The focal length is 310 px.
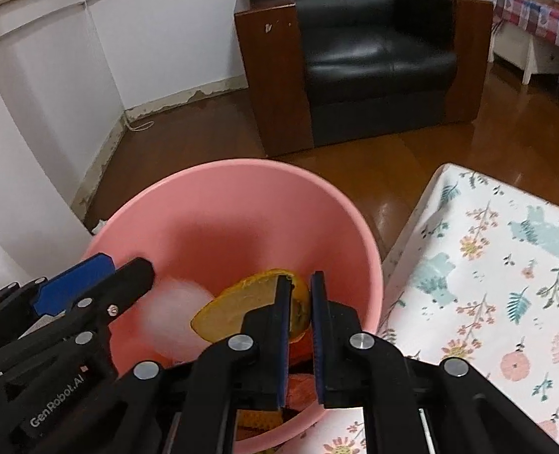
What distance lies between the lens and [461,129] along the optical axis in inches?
41.59

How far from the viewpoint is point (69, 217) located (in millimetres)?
776

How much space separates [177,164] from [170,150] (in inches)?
5.25

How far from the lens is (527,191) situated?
79.5 cm

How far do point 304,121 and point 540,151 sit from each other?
0.997 metres

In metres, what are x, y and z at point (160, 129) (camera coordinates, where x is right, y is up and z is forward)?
(-0.636, 0.501, 1.473)

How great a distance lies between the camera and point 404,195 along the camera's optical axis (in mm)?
889

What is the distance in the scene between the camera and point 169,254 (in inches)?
11.37

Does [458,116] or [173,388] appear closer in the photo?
[173,388]

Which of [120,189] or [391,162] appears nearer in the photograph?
[391,162]

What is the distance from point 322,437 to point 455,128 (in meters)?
1.268

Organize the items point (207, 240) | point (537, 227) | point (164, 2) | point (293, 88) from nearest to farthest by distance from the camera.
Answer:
point (537, 227) → point (207, 240) → point (293, 88) → point (164, 2)

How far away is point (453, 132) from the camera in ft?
3.441

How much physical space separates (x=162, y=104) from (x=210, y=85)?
12.13 inches

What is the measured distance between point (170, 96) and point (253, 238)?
1.606 m

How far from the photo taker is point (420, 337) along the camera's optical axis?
166 mm

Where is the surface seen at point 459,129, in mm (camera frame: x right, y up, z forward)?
(734, 391, 1054)

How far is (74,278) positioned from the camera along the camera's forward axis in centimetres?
14.5

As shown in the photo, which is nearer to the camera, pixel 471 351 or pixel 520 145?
pixel 471 351

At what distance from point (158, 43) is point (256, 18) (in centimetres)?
93.6

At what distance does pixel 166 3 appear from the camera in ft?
3.819

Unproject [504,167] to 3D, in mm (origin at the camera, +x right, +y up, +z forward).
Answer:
(818, 202, 880)

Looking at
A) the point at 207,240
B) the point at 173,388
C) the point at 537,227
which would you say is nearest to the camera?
the point at 173,388
